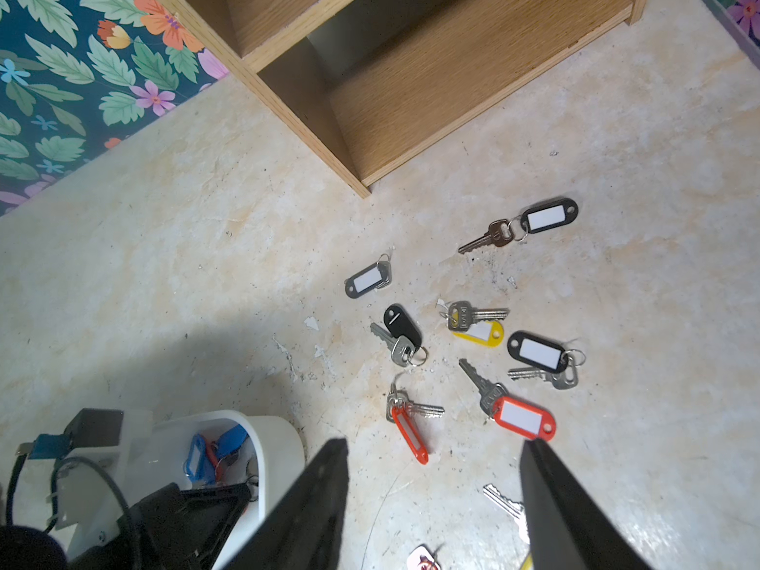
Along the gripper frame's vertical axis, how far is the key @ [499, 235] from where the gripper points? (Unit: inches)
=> 0.8 down
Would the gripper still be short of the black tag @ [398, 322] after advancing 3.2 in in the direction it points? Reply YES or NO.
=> YES.
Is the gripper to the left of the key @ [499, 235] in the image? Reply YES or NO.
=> YES.
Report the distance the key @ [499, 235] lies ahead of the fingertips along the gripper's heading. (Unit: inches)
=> 8.8
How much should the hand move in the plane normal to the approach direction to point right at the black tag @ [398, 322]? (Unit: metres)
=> 0.026 to the left, 0.092 down
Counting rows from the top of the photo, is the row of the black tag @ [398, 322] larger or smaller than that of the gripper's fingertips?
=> Smaller.
